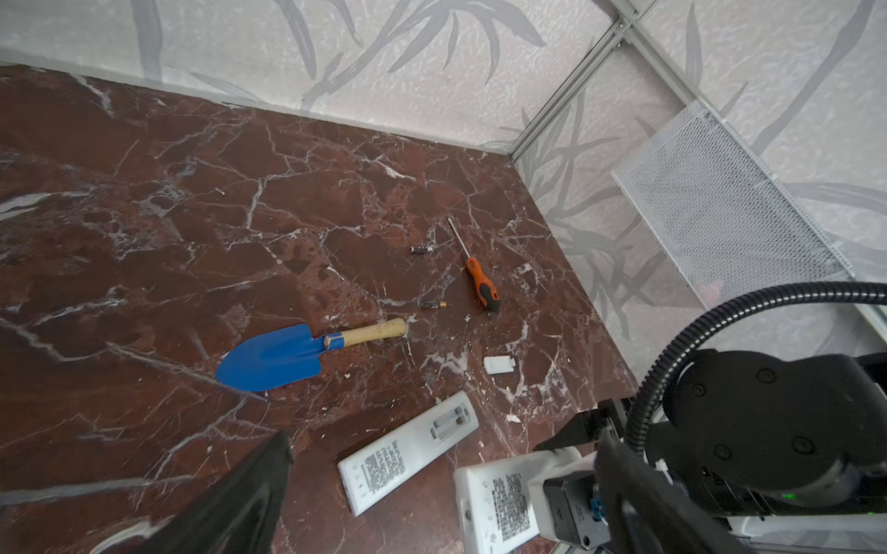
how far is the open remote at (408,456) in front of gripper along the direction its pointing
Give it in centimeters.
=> 16.6 cm
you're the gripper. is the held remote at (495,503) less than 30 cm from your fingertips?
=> yes
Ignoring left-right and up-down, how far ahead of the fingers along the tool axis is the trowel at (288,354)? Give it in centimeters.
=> 20.9 cm
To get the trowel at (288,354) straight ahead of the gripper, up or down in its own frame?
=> down
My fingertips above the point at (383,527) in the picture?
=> yes
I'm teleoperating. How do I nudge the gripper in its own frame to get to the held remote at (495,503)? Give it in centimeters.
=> 3.6 cm to the right / 12.7 cm down / 5.7 cm forward
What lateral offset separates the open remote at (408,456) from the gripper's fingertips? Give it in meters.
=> 0.035 m to the left
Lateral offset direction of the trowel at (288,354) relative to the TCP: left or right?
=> left
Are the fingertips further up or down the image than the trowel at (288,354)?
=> down
